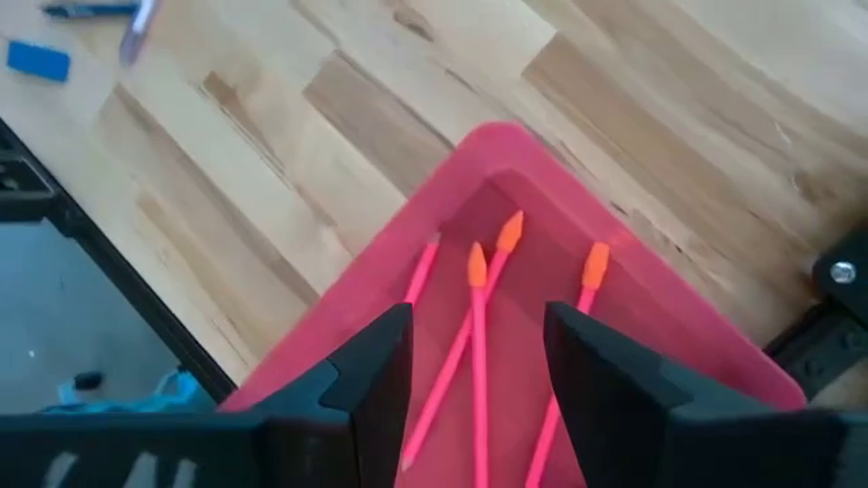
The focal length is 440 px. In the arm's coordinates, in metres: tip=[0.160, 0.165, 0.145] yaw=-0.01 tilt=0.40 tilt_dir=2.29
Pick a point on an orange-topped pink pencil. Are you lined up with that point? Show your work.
Orange-topped pink pencil: pixel (478, 270)
Going straight down, the gripper lands at: (532, 259)
Offset right in the image ≈ -0.032 m
Offset up in the image ≈ -0.007 m
Image right, in the arm's axes = (cos(yaw), sin(yaw)) = (cos(-0.01), sin(-0.01)) = (1.000, -0.010)
Image up, in the arm's axes = (-sin(yaw), cos(yaw)) = (0.010, 1.000)
Move = offset right × image right + offset up × image up = -0.032 × (1.000, -0.010) + (-0.007) × (0.010, 1.000) = (-0.032, -0.007) m
Goal = tip + move = (0.160, 0.165) + (-0.032, -0.007) = (0.128, 0.158) m
Distance to move = √((-0.032)² + (-0.007)²) = 0.033 m
Lined up (within 0.02 m)? 0.033 ≥ 0.02, so no
